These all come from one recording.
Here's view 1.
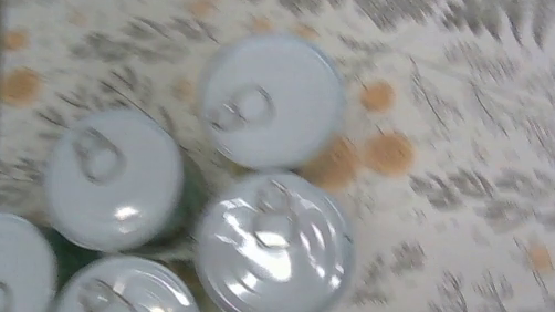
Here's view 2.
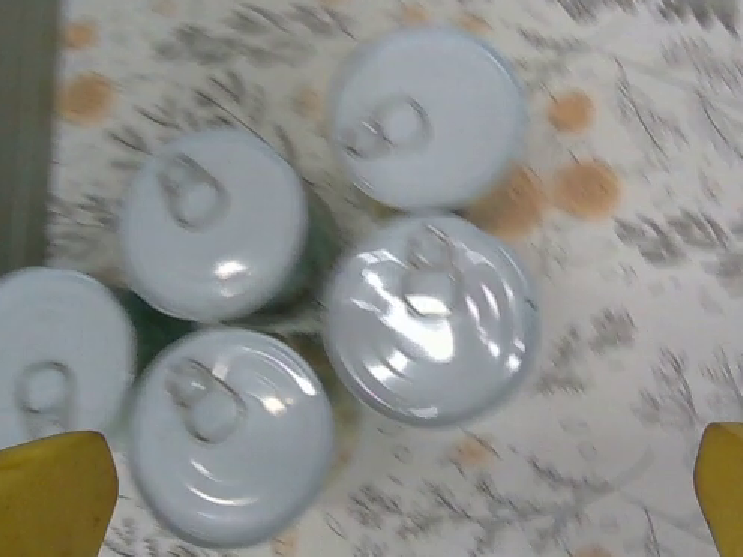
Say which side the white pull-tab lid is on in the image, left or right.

left

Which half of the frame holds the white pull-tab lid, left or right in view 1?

left

